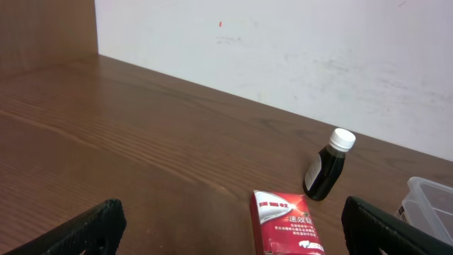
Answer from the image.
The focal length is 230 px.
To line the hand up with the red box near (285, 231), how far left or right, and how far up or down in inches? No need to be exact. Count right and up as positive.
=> [2, -5]
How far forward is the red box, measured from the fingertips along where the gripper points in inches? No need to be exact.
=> 4
